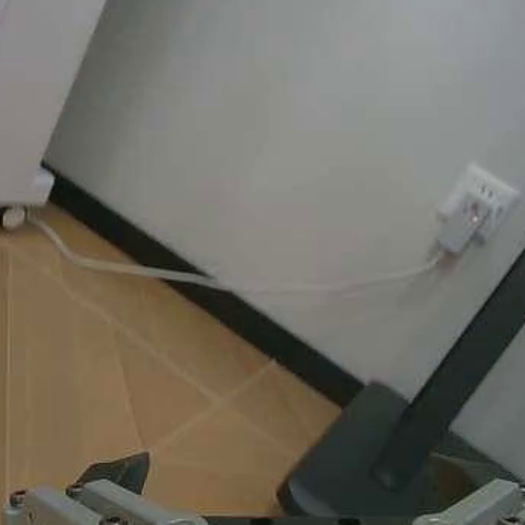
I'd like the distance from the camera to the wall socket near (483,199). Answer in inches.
33.1 inches

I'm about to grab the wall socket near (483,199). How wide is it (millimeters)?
83 millimeters

